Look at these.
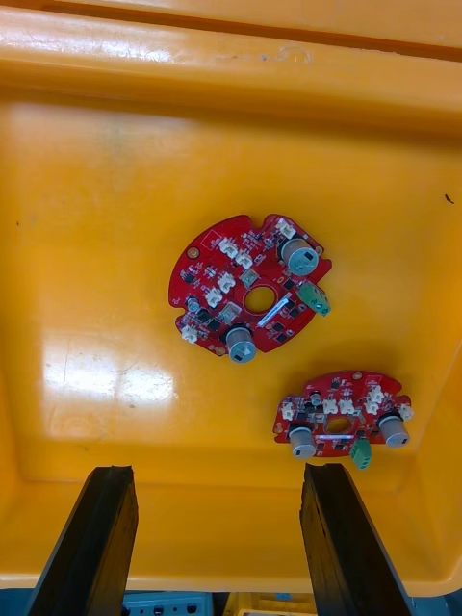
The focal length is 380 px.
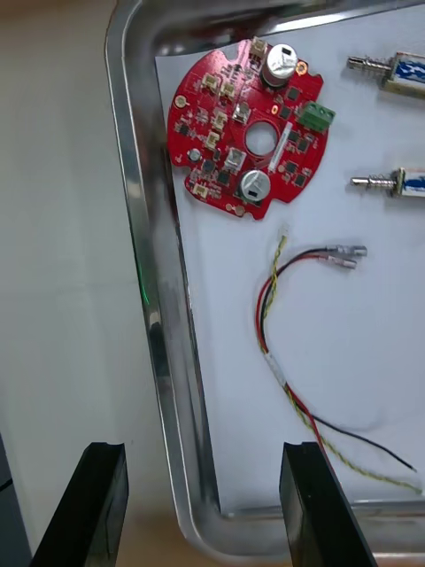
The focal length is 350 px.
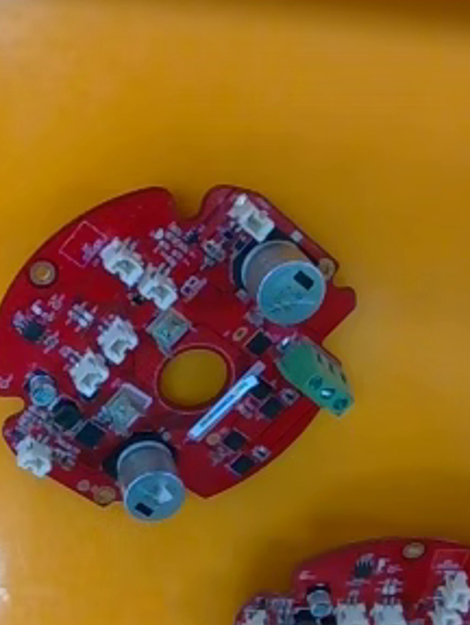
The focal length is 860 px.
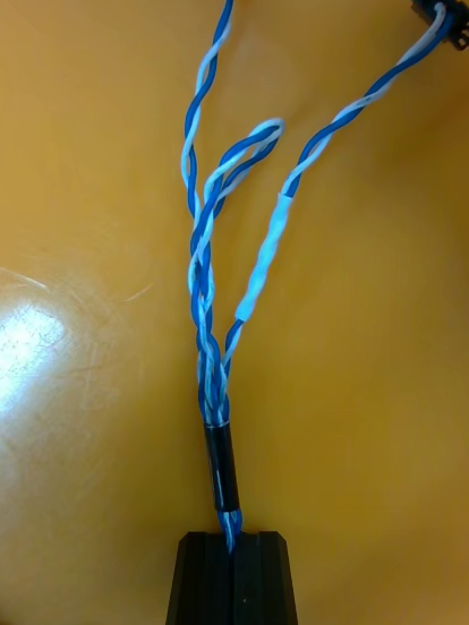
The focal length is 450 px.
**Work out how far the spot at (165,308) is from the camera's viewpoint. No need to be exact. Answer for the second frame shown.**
20 cm

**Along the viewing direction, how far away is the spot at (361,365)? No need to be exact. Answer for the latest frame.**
9 cm

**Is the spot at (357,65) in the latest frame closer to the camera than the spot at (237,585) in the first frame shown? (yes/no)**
yes

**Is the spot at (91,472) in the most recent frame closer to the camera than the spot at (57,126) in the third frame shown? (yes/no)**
yes

